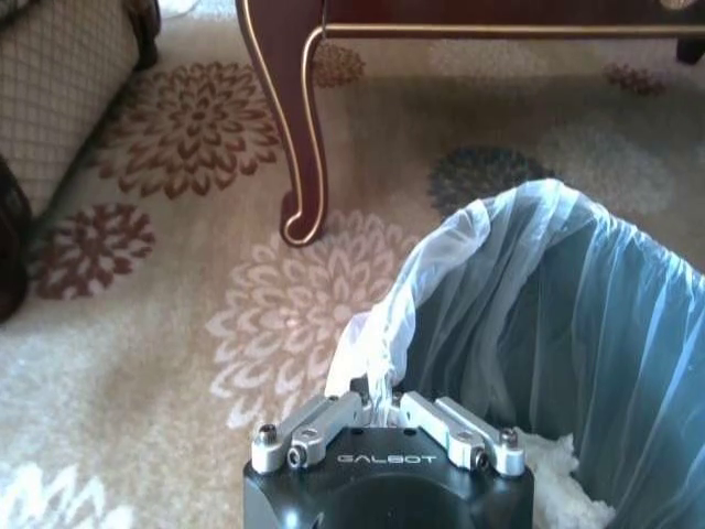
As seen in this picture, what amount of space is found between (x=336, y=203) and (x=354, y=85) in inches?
18.13

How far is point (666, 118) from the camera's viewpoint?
3.677 ft

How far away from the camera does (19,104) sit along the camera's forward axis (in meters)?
0.640

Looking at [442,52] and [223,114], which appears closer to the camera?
[223,114]

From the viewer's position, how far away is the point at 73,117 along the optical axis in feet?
2.561

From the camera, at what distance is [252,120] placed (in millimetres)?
994

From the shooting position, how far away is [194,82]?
1.105 metres

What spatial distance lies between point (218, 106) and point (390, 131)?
1.627 feet

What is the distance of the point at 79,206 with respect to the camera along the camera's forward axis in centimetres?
77.1

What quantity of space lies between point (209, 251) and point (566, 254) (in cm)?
64.9

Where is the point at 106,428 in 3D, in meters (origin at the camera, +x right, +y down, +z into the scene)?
(-0.359, 0.174, 0.510)

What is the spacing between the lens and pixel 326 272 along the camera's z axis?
2.297 ft

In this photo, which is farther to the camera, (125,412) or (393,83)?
(393,83)

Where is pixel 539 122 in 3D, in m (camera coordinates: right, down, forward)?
(0.548, -0.324, 1.069)

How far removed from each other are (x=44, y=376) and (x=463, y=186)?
858mm

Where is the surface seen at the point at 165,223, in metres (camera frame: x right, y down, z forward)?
(-0.405, -0.069, 0.757)

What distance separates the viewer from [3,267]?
22.90 inches

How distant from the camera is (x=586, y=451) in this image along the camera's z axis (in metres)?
0.256

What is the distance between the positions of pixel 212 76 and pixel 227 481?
0.976m

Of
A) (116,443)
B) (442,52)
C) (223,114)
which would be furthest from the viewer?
(442,52)

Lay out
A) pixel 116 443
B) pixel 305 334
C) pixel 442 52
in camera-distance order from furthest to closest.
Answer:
pixel 442 52 > pixel 305 334 > pixel 116 443

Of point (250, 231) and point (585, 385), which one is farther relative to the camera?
point (250, 231)

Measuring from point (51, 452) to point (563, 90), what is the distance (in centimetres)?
146.2
